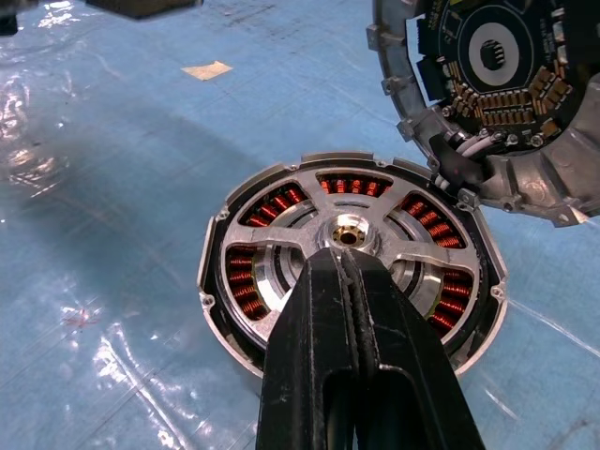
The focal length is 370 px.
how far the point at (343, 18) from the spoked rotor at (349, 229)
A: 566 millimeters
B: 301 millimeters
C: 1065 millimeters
B
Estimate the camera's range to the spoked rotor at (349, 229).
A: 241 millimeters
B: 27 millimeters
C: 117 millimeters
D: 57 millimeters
C
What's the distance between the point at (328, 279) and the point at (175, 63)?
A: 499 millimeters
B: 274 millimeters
B
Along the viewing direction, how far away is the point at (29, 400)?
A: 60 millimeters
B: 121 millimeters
B
